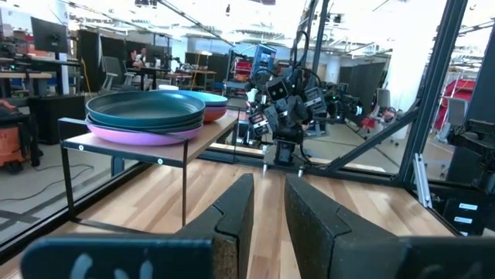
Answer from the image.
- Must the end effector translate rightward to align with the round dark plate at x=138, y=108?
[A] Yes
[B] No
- B
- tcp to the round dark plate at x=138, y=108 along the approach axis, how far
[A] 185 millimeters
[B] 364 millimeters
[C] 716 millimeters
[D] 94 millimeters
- B
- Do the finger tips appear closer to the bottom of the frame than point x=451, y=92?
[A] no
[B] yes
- B
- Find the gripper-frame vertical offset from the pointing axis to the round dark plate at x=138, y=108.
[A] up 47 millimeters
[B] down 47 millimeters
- B
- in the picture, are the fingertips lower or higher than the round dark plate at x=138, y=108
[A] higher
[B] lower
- B
